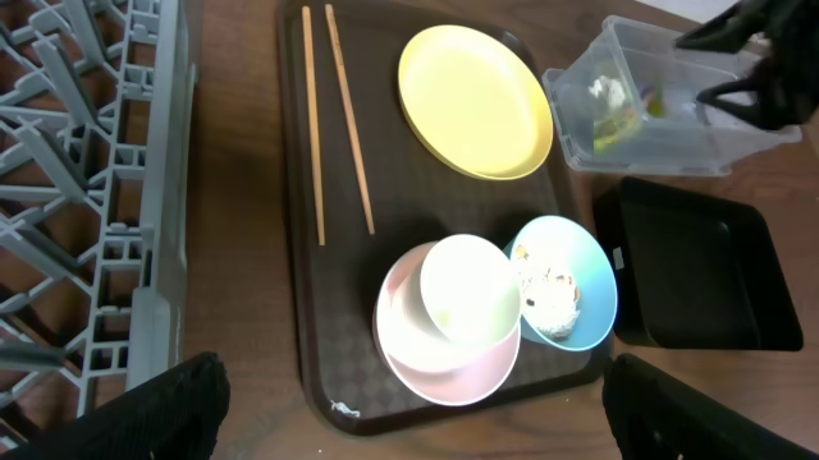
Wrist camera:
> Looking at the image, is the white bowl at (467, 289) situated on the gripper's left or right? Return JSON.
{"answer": "right"}
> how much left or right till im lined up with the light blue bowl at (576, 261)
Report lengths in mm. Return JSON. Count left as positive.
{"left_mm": -164}
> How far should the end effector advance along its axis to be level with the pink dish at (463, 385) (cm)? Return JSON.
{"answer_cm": 15.6}
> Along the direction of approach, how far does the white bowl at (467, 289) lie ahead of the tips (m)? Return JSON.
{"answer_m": 0.159}
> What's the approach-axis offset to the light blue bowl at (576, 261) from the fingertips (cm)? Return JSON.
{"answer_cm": 29.0}
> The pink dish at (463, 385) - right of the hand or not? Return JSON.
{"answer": true}
